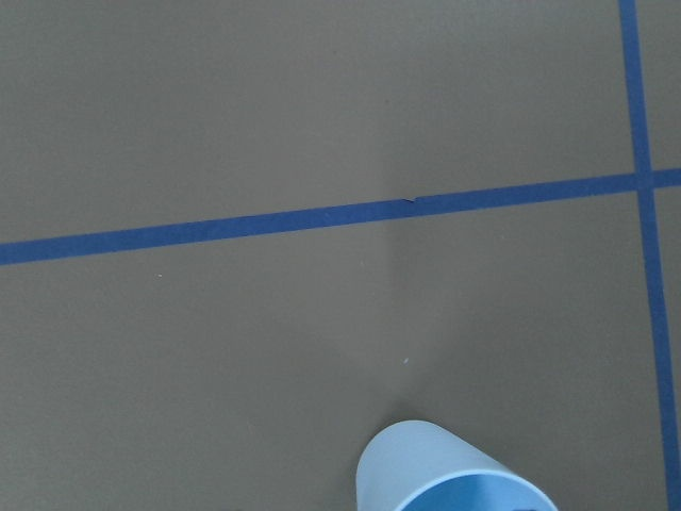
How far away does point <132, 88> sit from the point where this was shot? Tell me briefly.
From the viewpoint of this photo, point <132, 88> is 23.9 cm away.

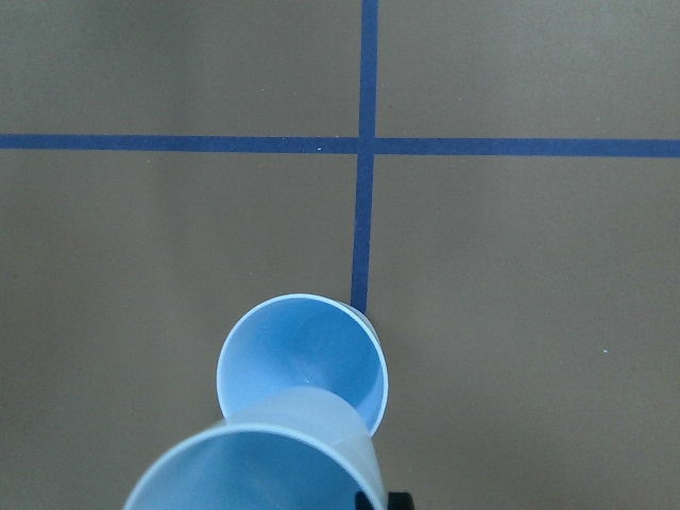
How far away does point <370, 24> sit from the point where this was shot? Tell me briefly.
From the viewpoint of this photo, point <370, 24> is 29.7 cm away.

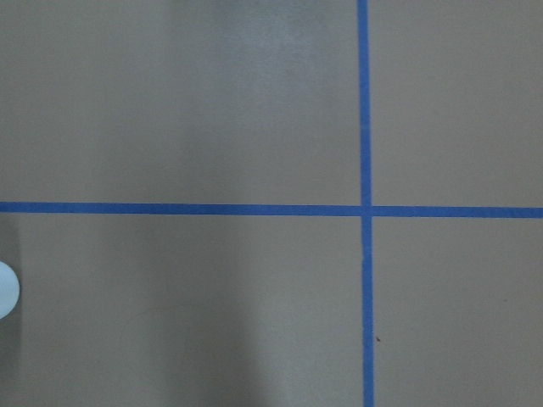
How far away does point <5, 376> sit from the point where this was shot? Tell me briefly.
From the viewpoint of this photo, point <5, 376> is 36.1 cm away.

